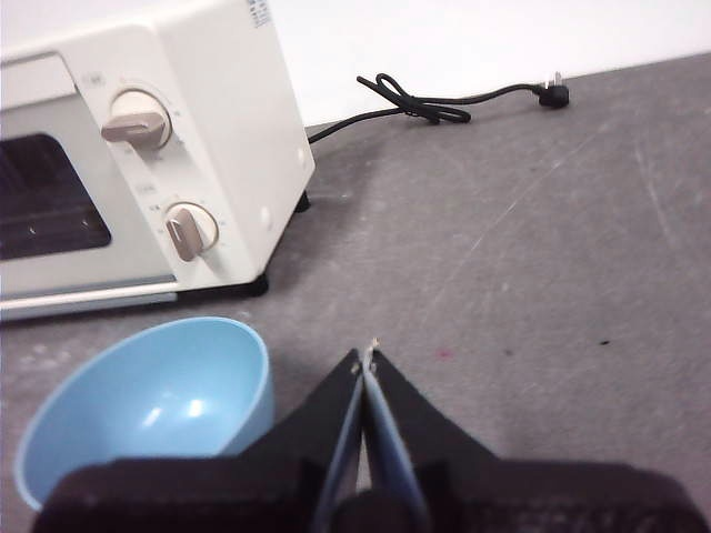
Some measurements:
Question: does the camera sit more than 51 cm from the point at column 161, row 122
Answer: no

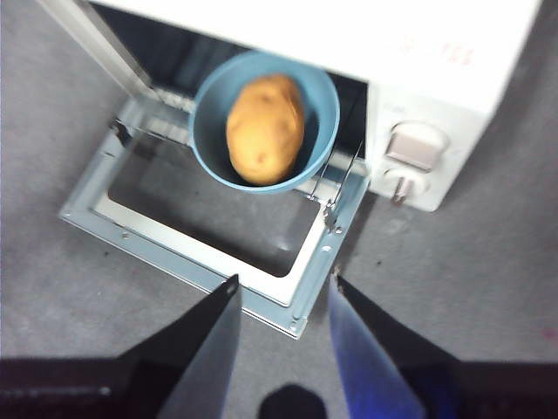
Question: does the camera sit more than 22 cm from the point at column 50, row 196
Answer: yes

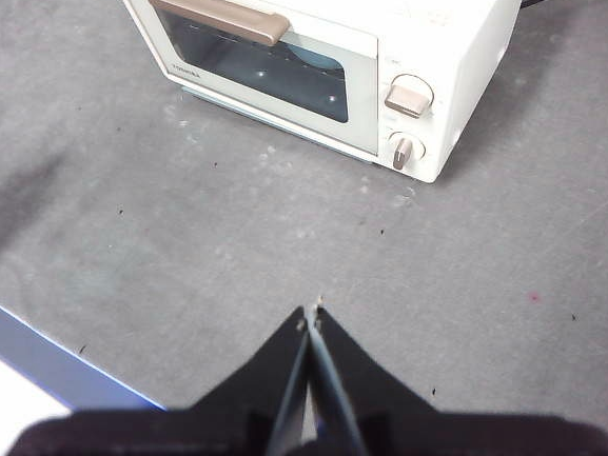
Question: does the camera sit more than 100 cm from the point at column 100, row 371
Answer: no

